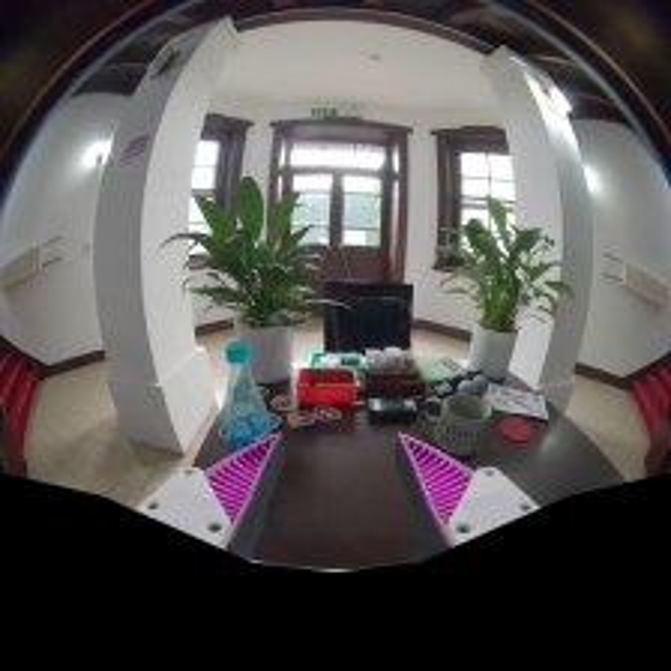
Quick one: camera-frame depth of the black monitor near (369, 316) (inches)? around 45 in
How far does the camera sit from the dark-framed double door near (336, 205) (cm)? around 347 cm
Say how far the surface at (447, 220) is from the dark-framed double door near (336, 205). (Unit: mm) around 1582 mm
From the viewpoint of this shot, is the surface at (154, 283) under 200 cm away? yes
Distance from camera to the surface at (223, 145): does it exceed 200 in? no
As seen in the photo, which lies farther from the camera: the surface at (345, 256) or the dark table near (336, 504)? the surface at (345, 256)
